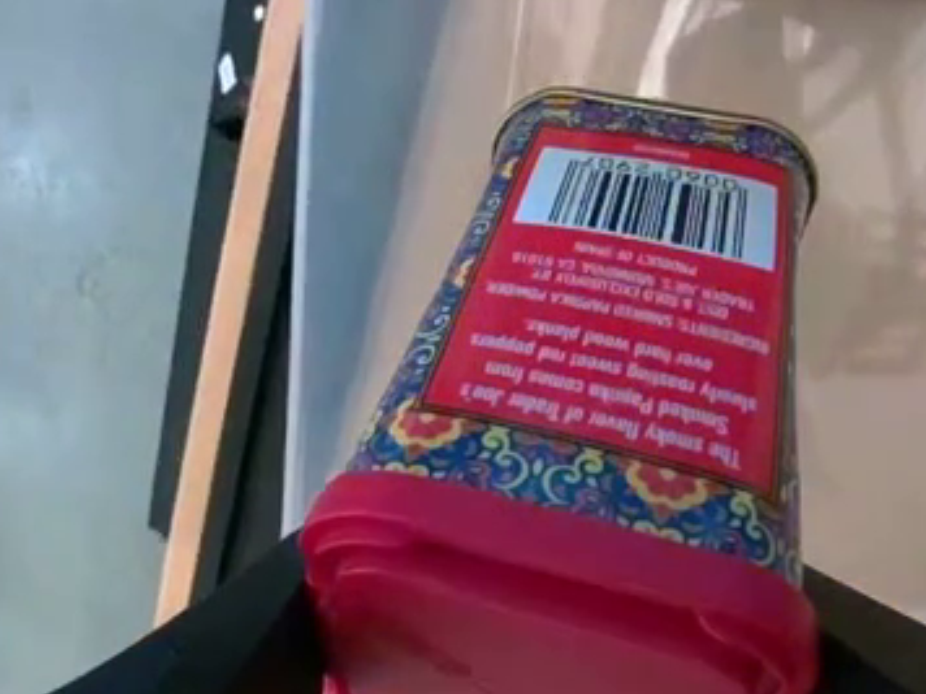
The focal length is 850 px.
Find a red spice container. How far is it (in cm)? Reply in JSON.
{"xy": [555, 560], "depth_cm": 6.8}
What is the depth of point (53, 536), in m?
1.351
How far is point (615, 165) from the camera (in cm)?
10.3
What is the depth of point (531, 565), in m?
0.067
